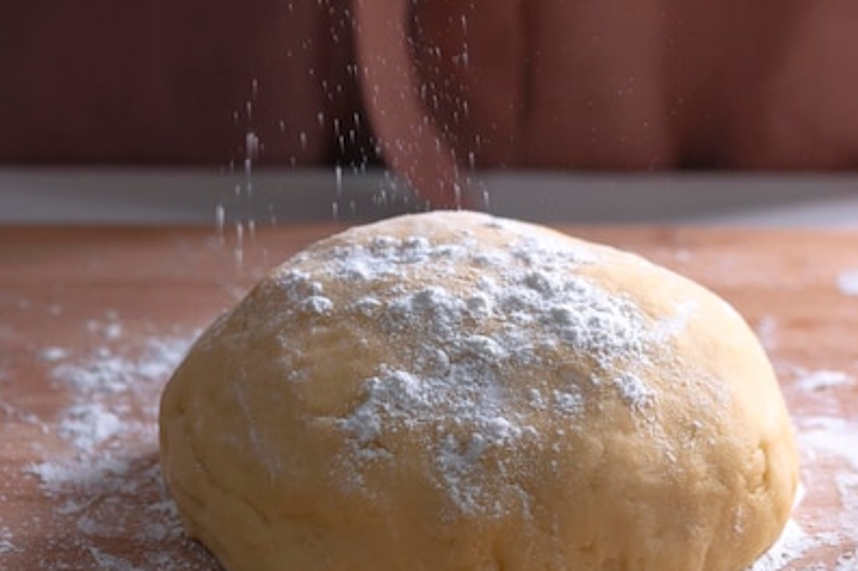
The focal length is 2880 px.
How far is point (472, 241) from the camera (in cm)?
70.7
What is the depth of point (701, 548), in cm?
66.1
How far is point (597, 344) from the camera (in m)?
0.67
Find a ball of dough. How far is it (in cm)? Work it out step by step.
Position in the image: (476, 429)
Edges: (161, 425), (792, 437)
Apparent size = √((792 - 161)² + (437 - 425)²) = 631 px
Physical size ≈ 14.5 cm
Distance = focal length · physical size / apparent size = 2880 · 14.5 / 631 = 66.2 cm
